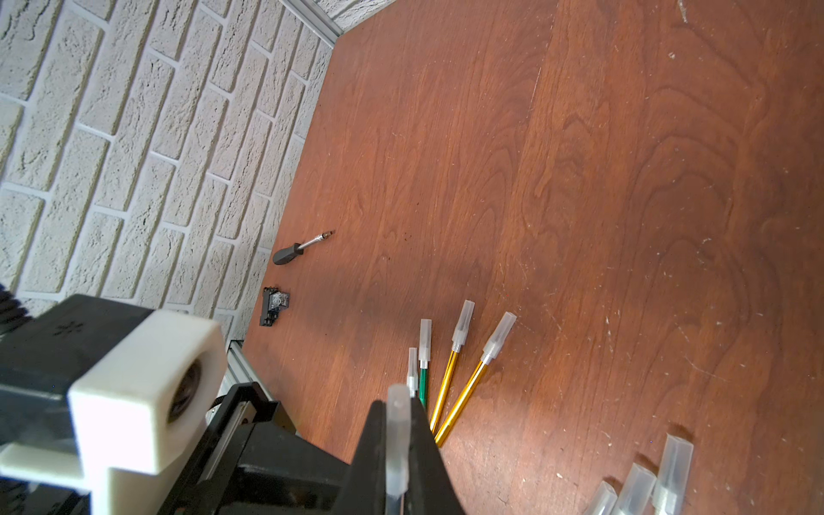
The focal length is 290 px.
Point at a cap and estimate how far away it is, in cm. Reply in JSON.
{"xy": [493, 346], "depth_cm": 25.2}
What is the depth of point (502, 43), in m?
0.337
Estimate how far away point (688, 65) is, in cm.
21.4
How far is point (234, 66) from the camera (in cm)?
59.2
